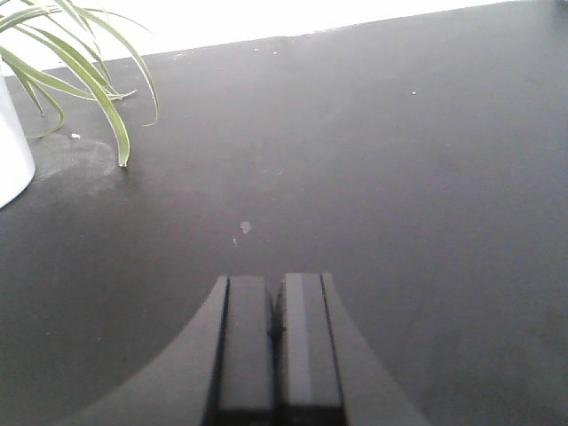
[request] How far is the bare black worktop at (x=372, y=160) from where the picture was taken? Measure in inches. Just the number.
[reply] 16
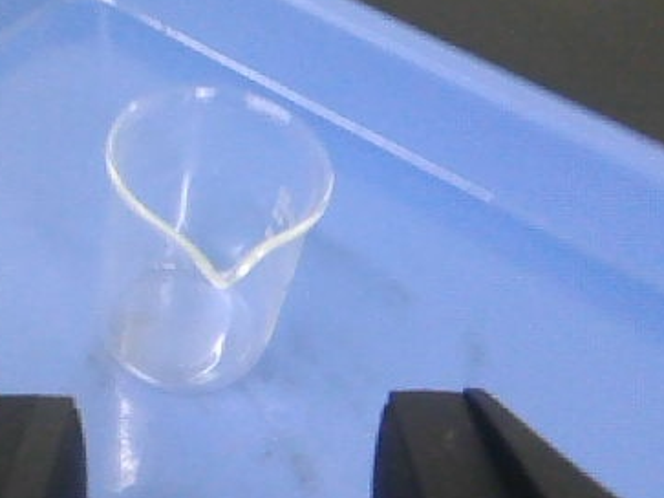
[request] How far is point (x=224, y=438) from where the picture was taken? Measure in inches. Just the number.
[reply] 9
